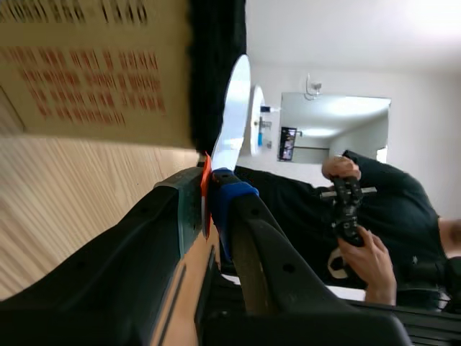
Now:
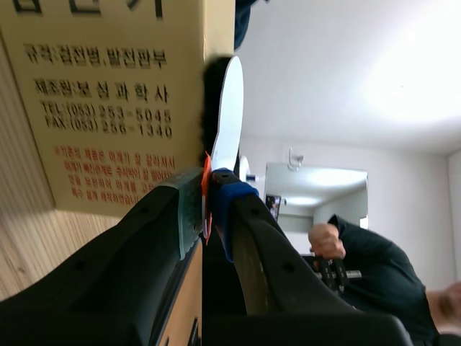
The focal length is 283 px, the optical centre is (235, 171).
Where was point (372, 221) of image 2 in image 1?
[392, 151]
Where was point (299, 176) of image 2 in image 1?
[316, 107]
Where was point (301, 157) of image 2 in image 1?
[319, 85]
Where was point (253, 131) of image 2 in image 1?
[268, 58]
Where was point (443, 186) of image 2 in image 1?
out of view
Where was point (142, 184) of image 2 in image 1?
[120, 96]
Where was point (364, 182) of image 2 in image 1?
[386, 110]
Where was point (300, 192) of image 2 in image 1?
[316, 123]
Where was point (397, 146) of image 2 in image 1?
[426, 69]
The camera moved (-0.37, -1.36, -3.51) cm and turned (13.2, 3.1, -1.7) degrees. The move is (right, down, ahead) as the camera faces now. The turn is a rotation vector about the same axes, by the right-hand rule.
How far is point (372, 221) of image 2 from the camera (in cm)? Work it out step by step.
Same point in image 1: (392, 151)
Lens distortion: small
Corrected for the turn = (392, 151) rotated by (-13.2, -3.1, 1.7) degrees = (374, 221)
Shift in x = 374 - 372 = 2 px, too small to triangulate
Depth ≈ 240.1 cm
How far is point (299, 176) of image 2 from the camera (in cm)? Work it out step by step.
Same point in image 1: (316, 107)
Lens distortion: small
Corrected for the turn = (316, 107) rotated by (-13.2, -3.1, 1.7) degrees = (299, 176)
Shift in x = 299 - 299 = 0 px, too small to triangulate
Depth ≈ 267.0 cm
